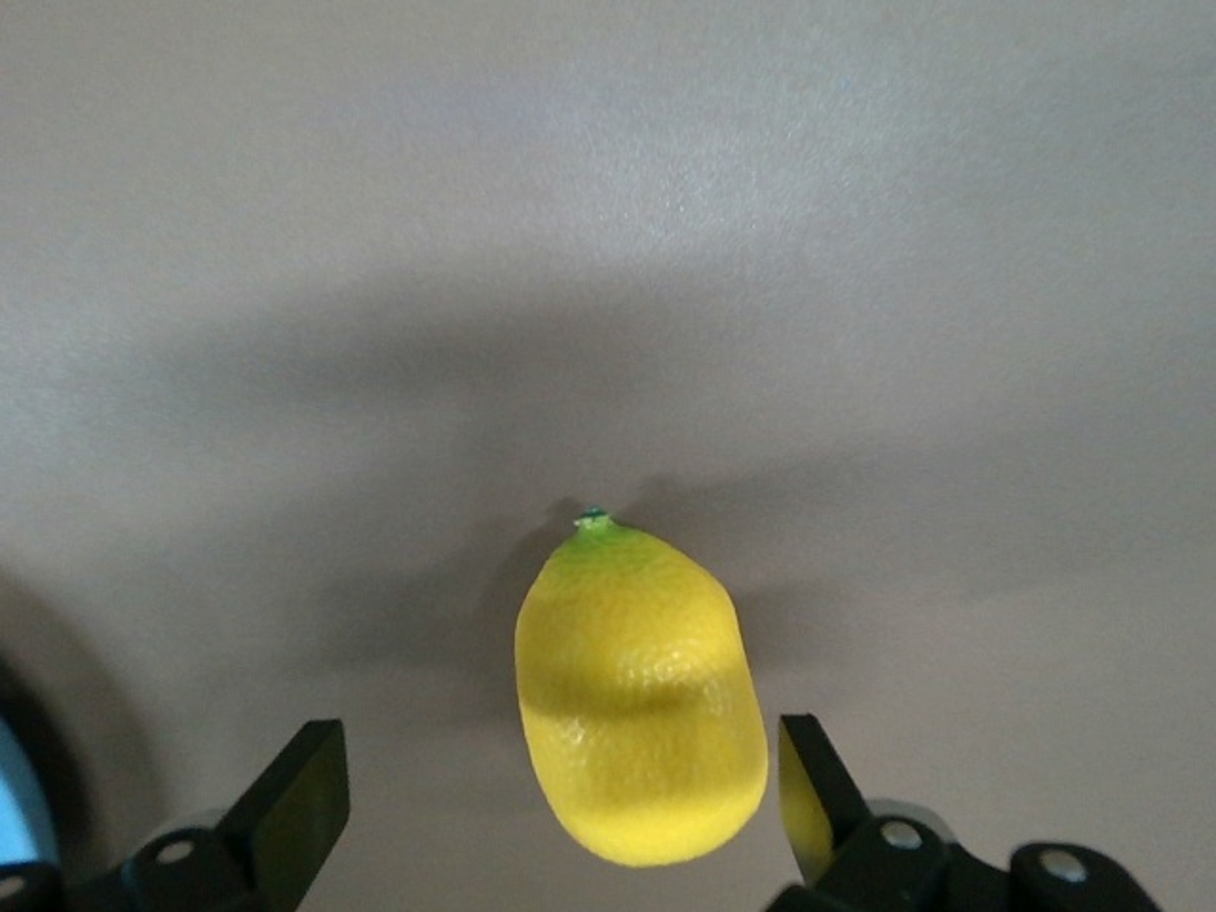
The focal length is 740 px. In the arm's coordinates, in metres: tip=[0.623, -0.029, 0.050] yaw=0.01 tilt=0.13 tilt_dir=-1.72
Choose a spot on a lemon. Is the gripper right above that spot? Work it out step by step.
Lemon: at (643, 726)
Spot straight below the gripper: (564, 725)
Gap right in the image ≈ 0.018 m
Gap up in the image ≈ 0.002 m
Image right, in the arm's axes = (cos(yaw), sin(yaw)) = (cos(0.01), sin(0.01)) = (1.000, 0.010)
Image up, in the arm's axes = (-sin(yaw), cos(yaw)) = (-0.010, 1.000)
Move = gap right × image right + gap up × image up = 0.018 × (1.000, 0.010) + 0.002 × (-0.010, 1.000) = (0.018, 0.002) m
Goal = tip + move = (0.623, -0.029) + (0.018, 0.002) = (0.641, -0.027) m
Length of the move = √(0.018² + 0.002²) = 0.018 m
Lined up (within 0.02 m)? 0.018 < 0.02, so yes
